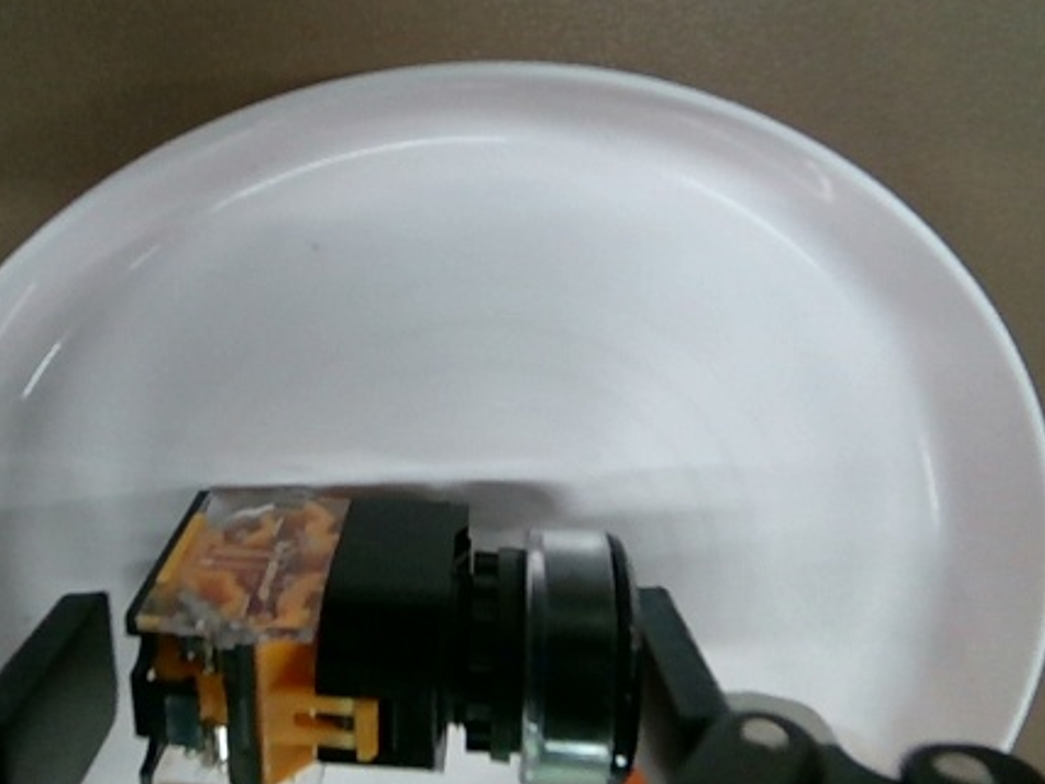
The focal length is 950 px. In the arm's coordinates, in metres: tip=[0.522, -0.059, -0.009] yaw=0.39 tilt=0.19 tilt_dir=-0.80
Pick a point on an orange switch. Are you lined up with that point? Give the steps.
Orange switch: pixel (374, 646)
Going straight down, the gripper lands at: (365, 614)
Offset right in the picture ≈ 0.002 m
Offset up in the picture ≈ 0.023 m, ignoring height (the point only appears below the landing spot because of the viewpoint)
Picture right, in the arm's axes = (cos(yaw), sin(yaw)) = (cos(0.39), sin(0.39)) = (0.925, 0.380)
Picture up, in the arm's axes = (-sin(yaw), cos(yaw)) = (-0.380, 0.925)
Move = offset right * picture right + offset up * picture up = 0.002 * (0.925, 0.380) + 0.023 * (-0.380, 0.925) = (-0.007, 0.022) m
Target = tip + move = (0.522, -0.059) + (-0.007, 0.022) = (0.515, -0.037) m
Length of the move = sqrt((-0.007)^2 + 0.022^2) = 0.023 m
Lined up (within 0.02 m)? 0.023 >= 0.02, so no
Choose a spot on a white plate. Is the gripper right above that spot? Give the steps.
White plate: pixel (448, 291)
Going straight down, the gripper lands at: (365, 614)
Offset right in the picture ≈ 0.015 m
Offset up in the picture ≈ 0.060 m
Picture right, in the arm's axes = (cos(yaw), sin(yaw)) = (cos(0.39), sin(0.39)) = (0.925, 0.380)
Picture up, in the arm's axes = (-sin(yaw), cos(yaw)) = (-0.380, 0.925)
Move = offset right * picture right + offset up * picture up = 0.015 * (0.925, 0.380) + 0.060 * (-0.380, 0.925) = (-0.009, 0.061) m
Target = tip + move = (0.522, -0.059) + (-0.009, 0.061) = (0.513, 0.002) m
Length of the move = sqrt((-0.009)^2 + 0.061^2) = 0.062 m
Lined up (within 0.02 m)? 0.062 >= 0.02, so no
